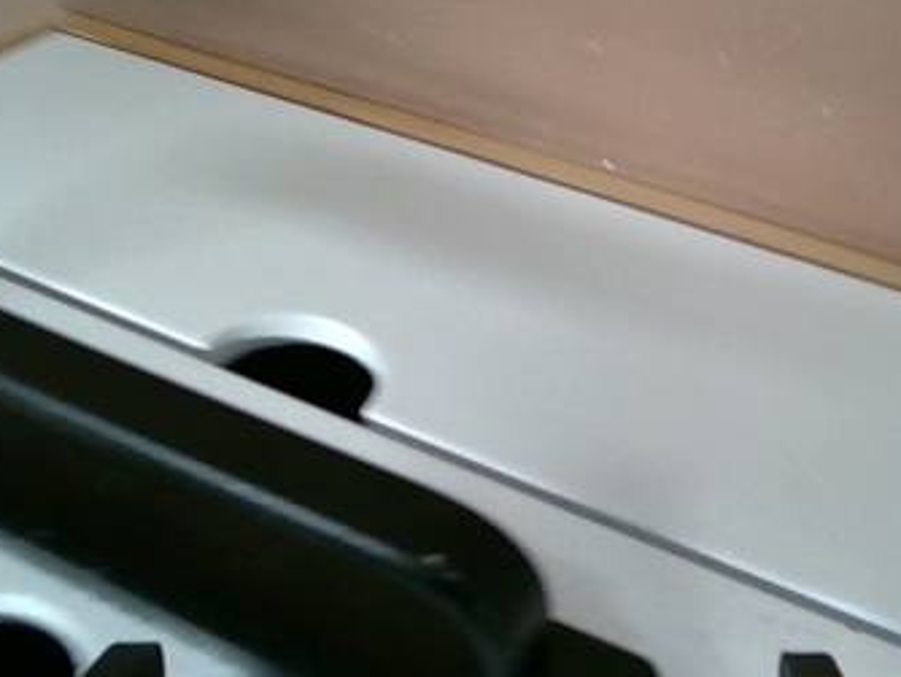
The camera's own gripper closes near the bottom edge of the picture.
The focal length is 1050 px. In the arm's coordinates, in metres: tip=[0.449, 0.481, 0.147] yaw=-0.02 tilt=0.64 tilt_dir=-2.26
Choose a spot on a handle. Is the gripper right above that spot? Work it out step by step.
Handle: pixel (141, 478)
Going straight down, the gripper lands at: (616, 438)
Error right in the picture ≈ -0.063 m
Error up in the picture ≈ 0.018 m (as if seen from straight overhead; perspective puts the point's pixel below the landing spot)
Picture right, in the arm's axes = (cos(yaw), sin(yaw)) = (cos(-0.02), sin(-0.02)) = (1.000, -0.020)
Picture up, in the arm's axes = (-sin(yaw), cos(yaw)) = (0.020, 1.000)
Move = error right × picture right + error up × picture up = -0.063 × (1.000, -0.020) + 0.018 × (0.020, 1.000) = (-0.063, 0.019) m
New position = tip + move = (0.449, 0.481) + (-0.063, 0.019) = (0.386, 0.500) m
Distance to move = √((-0.063)² + 0.019²) = 0.066 m
Lined up (within 0.02 m)? 0.066 ≥ 0.02, so no
